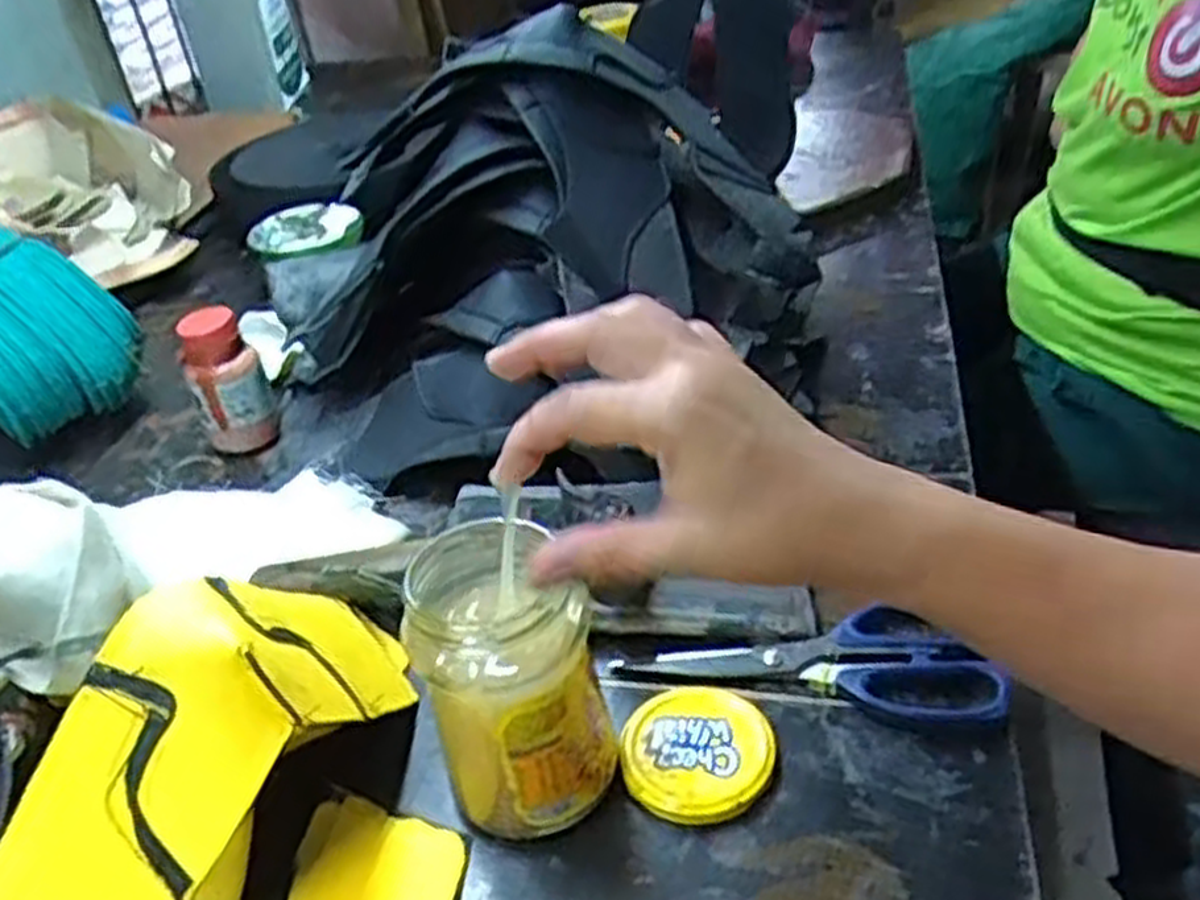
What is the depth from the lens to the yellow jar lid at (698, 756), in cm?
48.8
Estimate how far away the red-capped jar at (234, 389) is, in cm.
73.7
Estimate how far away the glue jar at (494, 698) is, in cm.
45.4
